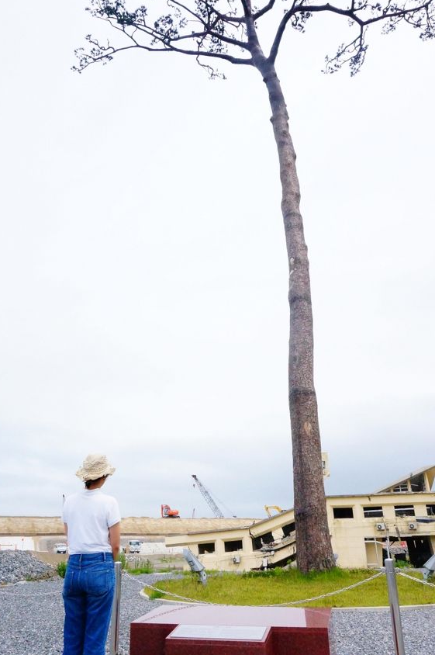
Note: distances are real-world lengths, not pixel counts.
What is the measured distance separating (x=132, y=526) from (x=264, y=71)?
1144 inches

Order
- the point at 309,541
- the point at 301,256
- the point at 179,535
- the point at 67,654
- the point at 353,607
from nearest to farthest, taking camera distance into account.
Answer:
the point at 67,654 < the point at 353,607 < the point at 309,541 < the point at 301,256 < the point at 179,535

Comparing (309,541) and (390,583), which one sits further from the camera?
(309,541)

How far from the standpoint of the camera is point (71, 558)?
12.2 ft

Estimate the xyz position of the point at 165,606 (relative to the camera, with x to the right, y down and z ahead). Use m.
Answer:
(-0.56, 2.97, 5.53)

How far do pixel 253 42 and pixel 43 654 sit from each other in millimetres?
16362

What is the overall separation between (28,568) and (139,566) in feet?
14.9

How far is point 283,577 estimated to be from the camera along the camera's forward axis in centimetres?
1061

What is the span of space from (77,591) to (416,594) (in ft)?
25.5

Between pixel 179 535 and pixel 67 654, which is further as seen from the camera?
pixel 179 535

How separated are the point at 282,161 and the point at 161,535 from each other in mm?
26715

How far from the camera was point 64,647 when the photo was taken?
3.66 metres

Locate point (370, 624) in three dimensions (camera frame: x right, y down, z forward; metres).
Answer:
(2.14, 4.16, 7.35)

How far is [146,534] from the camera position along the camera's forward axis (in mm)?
33543

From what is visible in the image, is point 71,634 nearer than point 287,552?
Yes

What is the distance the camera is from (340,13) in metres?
17.1

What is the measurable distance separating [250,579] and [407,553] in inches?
400

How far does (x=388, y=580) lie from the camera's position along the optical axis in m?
5.24

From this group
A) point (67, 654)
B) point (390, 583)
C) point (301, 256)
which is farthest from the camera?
point (301, 256)

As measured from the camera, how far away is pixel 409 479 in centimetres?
2215

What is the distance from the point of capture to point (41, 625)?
7930 millimetres

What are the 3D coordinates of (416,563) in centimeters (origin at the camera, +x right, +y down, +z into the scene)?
(776, 924, 2058)

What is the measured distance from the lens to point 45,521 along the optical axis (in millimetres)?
32680
